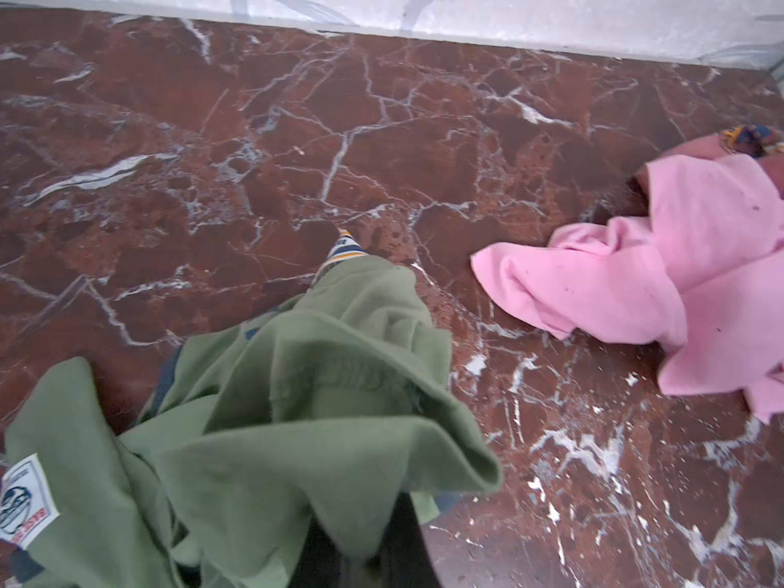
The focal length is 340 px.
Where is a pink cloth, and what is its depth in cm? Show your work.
Pixel: (683, 272)
Edges: (652, 341), (746, 156)
Span in pixels = √((746 - 652)² + (341 - 156)²) = 208 px
True span ≈ 18.7 cm
Distance from the camera = focal length · true span / span in pixels = 340 · 18.7 / 208 = 30.6 cm
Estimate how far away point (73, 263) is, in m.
0.278
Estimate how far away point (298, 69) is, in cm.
37.6
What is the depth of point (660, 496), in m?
0.299
